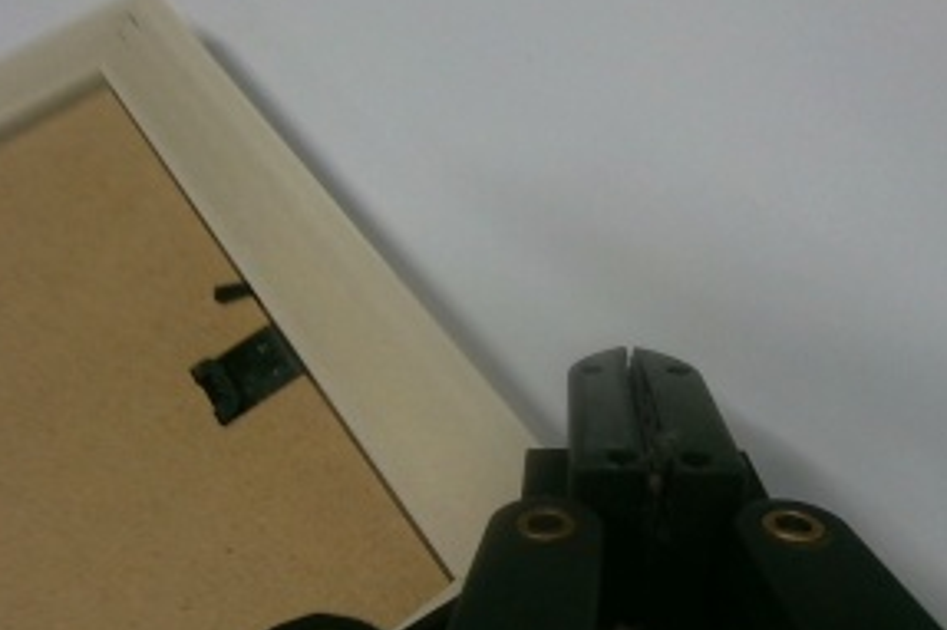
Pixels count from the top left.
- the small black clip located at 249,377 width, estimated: 2 centimeters
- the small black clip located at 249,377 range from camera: 15 centimeters
